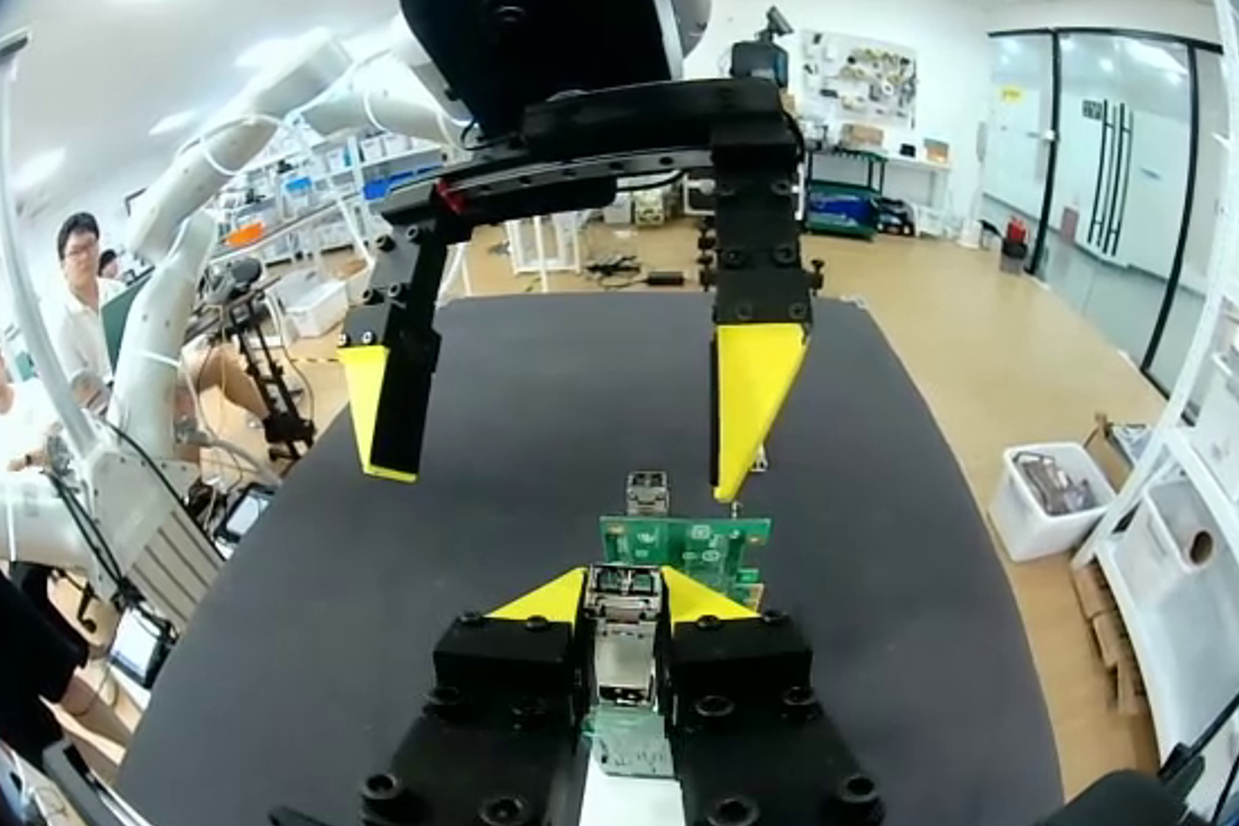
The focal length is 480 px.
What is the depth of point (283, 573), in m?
0.304
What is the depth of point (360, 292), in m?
2.787
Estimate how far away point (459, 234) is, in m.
0.153
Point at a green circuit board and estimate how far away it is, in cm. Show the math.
Pixel: (708, 551)
Edges: (606, 559), (743, 563)
Size in the image = sqrt((743 - 606)^2 + (563 - 559)^2) = 137 px
Physical size: about 5.7 cm
Depth = focal length * physical size / size in the image = 480 * 5.7 / 137 = 20.0 cm
